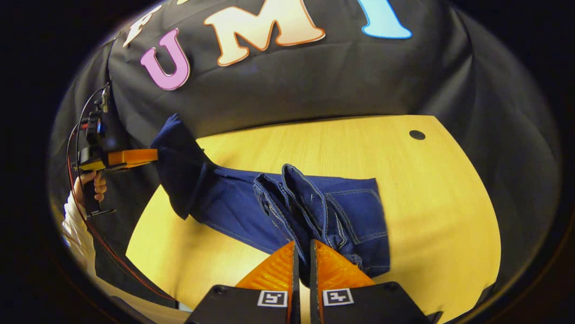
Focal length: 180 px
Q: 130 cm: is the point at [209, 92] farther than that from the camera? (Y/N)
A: N
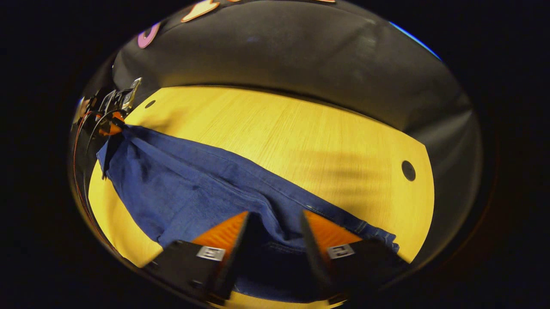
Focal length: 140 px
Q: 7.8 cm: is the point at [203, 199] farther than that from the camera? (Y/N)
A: Y
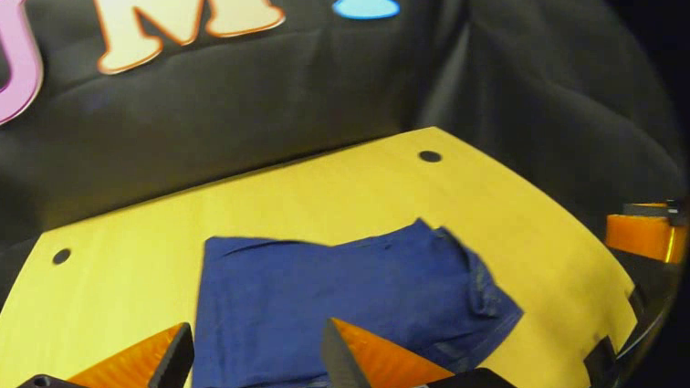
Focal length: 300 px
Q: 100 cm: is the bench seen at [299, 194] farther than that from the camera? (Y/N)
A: N
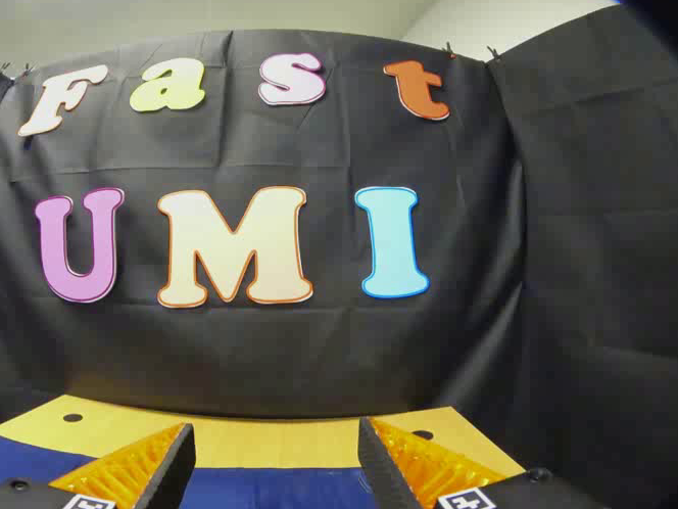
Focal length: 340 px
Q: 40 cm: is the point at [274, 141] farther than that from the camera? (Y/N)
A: Y
